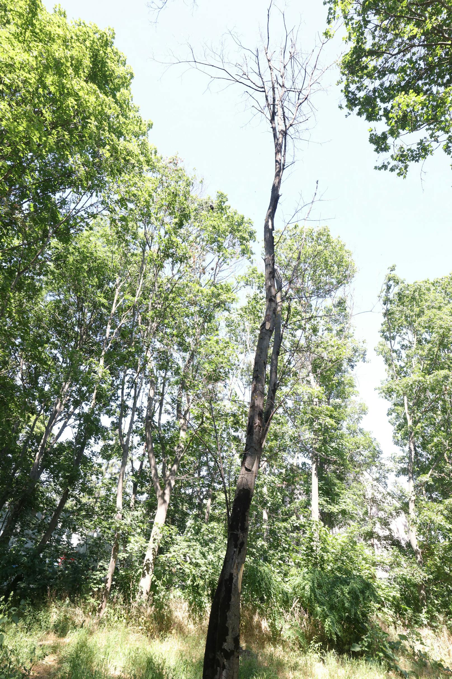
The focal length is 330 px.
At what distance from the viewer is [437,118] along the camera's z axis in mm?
6164

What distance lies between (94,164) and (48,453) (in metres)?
11.6

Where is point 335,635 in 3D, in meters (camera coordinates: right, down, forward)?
(2.11, 5.71, 6.41)

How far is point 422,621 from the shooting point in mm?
9070

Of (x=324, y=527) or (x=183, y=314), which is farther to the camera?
(x=183, y=314)

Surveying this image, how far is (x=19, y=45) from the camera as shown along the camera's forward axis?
20.4 ft

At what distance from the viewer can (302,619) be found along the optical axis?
22.9 feet

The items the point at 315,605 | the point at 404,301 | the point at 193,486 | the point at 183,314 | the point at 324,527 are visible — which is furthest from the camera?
the point at 404,301

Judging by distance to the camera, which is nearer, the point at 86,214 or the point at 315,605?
the point at 315,605

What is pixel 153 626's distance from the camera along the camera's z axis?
22.2 ft

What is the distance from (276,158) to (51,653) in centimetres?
801

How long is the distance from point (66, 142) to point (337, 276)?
13.2 meters

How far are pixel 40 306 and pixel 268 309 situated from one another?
1165 cm

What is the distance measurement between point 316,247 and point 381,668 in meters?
14.4

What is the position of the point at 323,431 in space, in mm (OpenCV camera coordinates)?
(4388, 4148, 14992)

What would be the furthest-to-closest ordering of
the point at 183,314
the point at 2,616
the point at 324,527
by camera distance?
1. the point at 183,314
2. the point at 324,527
3. the point at 2,616

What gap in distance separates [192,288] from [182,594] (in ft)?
27.4

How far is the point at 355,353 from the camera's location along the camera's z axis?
1838 centimetres

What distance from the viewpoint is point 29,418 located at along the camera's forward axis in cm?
1118

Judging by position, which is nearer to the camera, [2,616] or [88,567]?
[2,616]

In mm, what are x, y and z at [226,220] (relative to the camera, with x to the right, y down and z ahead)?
(27, -4598, 12891)

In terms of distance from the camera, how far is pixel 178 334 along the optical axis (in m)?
10.8

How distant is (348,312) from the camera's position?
17078 mm
